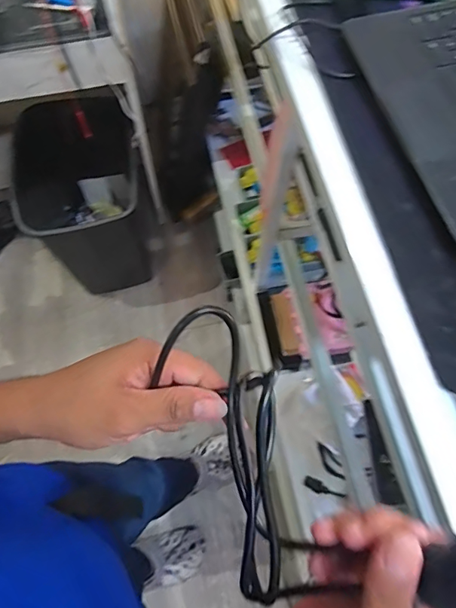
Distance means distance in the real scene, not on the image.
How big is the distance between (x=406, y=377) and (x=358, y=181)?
189 millimetres

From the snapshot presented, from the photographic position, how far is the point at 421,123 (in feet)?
1.449

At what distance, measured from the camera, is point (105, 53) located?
90.1cm

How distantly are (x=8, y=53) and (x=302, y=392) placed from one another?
37.62 inches

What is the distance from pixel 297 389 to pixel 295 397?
1.8 centimetres

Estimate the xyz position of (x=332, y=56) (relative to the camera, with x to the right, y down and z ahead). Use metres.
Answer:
(0.115, -0.273, 0.478)

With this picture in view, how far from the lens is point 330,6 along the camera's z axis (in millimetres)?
497

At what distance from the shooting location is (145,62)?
4.689 ft

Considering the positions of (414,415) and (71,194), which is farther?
(71,194)

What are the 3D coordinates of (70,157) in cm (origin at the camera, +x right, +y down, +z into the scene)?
(-48.7, -45.5, 137.2)

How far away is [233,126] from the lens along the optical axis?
1.322 meters

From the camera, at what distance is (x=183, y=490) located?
1.226 meters

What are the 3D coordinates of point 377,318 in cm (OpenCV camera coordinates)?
(12.6, 1.1, 39.3)

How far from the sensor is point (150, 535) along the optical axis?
1.258 metres

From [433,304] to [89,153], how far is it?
124.2cm

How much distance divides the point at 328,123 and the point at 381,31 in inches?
5.10

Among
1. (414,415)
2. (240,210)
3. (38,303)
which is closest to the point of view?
(414,415)

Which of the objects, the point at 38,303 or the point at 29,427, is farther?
the point at 38,303

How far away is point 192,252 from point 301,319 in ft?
2.016

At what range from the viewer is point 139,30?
131.8 cm

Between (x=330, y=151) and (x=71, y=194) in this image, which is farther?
(x=71, y=194)

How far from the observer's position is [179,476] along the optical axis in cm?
122.4

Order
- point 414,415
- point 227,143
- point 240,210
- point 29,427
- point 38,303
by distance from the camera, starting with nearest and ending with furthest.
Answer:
point 29,427, point 414,415, point 240,210, point 227,143, point 38,303
